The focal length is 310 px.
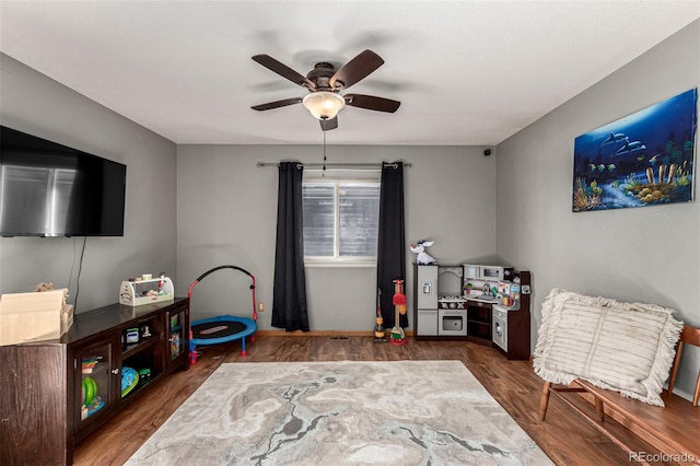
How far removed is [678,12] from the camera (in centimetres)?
165

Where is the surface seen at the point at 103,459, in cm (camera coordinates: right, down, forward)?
(-149, 137, 187)

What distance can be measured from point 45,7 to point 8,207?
1.23m

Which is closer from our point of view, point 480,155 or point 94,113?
point 94,113

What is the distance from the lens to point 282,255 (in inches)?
159

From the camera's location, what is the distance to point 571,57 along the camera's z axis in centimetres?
208

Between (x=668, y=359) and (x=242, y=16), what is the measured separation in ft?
9.82

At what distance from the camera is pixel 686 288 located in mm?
1782

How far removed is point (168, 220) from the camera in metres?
3.94

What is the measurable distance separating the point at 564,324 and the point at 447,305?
174 cm

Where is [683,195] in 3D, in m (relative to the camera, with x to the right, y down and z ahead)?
(1.91, -0.22, 1.78)

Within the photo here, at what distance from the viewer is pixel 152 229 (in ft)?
11.9

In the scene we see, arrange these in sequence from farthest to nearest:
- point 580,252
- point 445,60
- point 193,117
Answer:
point 193,117, point 580,252, point 445,60

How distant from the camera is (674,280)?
1850 millimetres

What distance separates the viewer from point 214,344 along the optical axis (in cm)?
349

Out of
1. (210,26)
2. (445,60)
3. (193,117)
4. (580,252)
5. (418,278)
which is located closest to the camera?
(210,26)

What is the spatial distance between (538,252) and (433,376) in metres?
1.67

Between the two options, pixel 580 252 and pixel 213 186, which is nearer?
pixel 580 252

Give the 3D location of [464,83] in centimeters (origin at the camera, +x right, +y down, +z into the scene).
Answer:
(90, -118, 245)

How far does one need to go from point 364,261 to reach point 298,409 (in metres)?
2.17

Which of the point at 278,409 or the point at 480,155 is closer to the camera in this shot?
the point at 278,409

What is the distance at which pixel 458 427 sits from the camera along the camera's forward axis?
2139 millimetres

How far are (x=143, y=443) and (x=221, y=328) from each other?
5.42 ft
